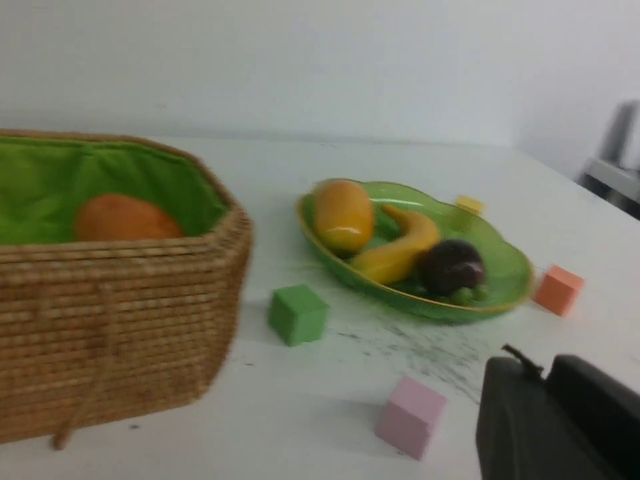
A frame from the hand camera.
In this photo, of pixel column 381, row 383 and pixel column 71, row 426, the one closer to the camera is pixel column 71, row 426.
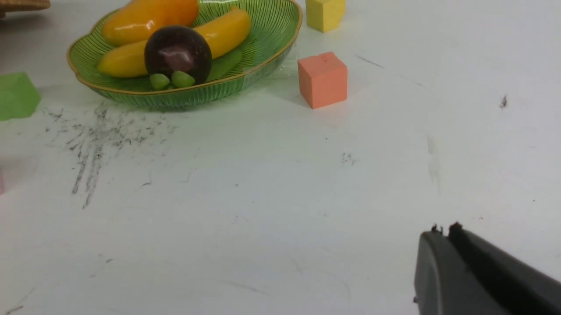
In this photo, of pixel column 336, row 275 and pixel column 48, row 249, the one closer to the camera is pixel column 336, row 275.
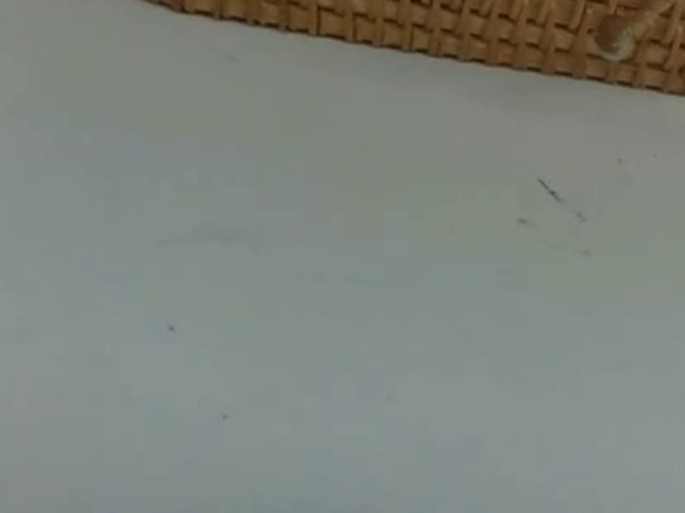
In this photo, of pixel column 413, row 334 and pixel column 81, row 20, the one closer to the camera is pixel column 413, row 334.
